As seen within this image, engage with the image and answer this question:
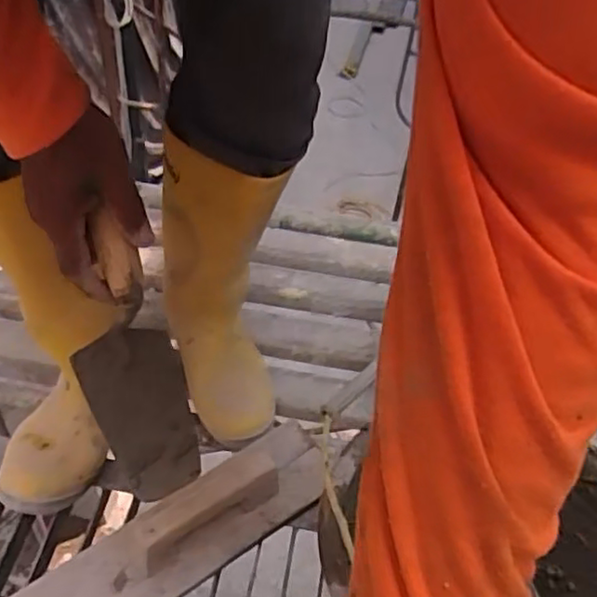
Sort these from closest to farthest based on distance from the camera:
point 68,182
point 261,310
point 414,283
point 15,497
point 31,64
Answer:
point 414,283 → point 31,64 → point 68,182 → point 15,497 → point 261,310

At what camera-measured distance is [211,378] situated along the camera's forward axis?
30.38 inches

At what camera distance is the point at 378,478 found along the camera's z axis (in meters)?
0.293

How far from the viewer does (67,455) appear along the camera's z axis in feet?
2.154

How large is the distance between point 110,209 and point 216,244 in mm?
235

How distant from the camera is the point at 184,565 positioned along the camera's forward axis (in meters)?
0.626

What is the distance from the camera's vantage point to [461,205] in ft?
0.816

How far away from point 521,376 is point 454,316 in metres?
0.033

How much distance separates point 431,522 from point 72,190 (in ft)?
1.123

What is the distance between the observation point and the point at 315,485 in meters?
0.715

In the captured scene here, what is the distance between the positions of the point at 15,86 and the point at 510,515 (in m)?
0.386

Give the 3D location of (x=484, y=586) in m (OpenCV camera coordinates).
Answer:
(0.076, 0.117, 0.263)

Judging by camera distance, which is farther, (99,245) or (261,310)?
(261,310)

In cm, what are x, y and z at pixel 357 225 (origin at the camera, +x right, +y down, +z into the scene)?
(9.6, -11.7, 112.2)

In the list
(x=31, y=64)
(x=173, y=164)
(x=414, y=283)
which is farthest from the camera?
(x=173, y=164)

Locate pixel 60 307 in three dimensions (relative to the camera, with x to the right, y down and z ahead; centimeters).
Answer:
(-23.9, 0.9, 65.0)

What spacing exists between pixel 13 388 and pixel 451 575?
2.275 ft

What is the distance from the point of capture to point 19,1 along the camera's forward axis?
42.5 centimetres

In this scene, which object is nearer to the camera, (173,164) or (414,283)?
(414,283)

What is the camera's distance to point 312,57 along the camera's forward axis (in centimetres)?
53.6

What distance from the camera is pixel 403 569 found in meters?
0.274

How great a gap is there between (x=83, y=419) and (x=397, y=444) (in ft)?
1.594

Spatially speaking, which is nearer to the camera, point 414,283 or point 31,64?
point 414,283
